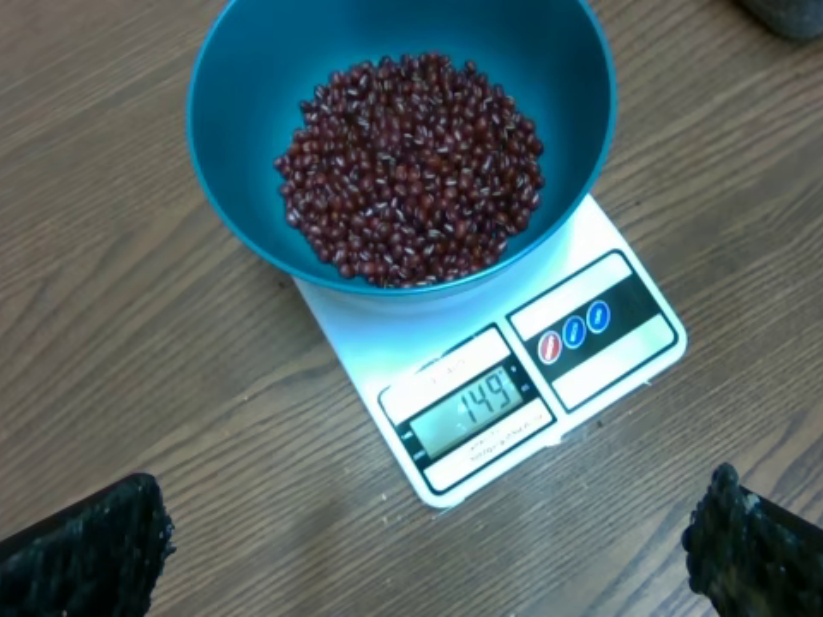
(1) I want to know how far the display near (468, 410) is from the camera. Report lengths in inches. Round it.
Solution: 10 inches
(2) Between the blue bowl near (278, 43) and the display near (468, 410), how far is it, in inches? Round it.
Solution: 8 inches
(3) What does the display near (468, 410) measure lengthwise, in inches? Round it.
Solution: 2 inches
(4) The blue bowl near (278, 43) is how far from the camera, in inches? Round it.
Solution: 10 inches
